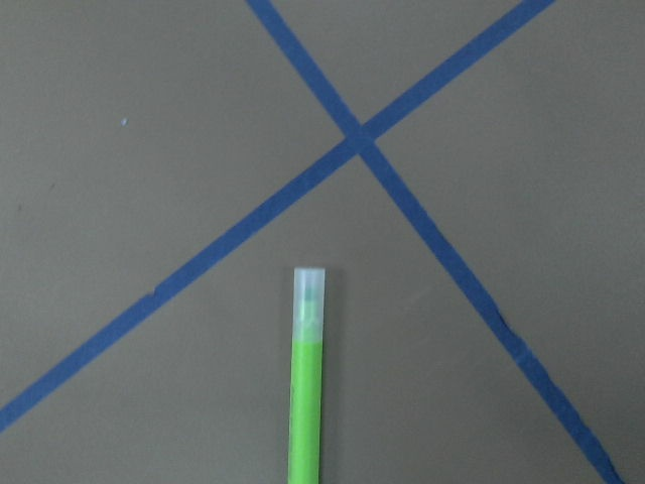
From the camera, how far is the point at [583, 16] in inches?
Measured from the camera, the point at [583, 16] is 8.8 in away.
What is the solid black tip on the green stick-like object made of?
The tip is pale and translucent, not black.
Report the depth value at the green pen at [305, 383]. Give it in inches.
Relative to the camera, the green pen at [305, 383] sits at a depth of 8.8 in.
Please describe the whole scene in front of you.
I see a plain grey surface with two strips of blue tape crossing to form an X. Below the crossing, a bright green stick-like object with a pale, translucent end reaches in from the bottom edge.
Next, the distance between the point at [372, 156] and the point at [583, 16]. Give it in inches.
The distance separating the point at [372, 156] and the point at [583, 16] is roughly 4.7 in.
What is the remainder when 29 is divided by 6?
It is 5.
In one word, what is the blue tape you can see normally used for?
Sticking
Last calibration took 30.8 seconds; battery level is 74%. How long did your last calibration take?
30.8 seconds
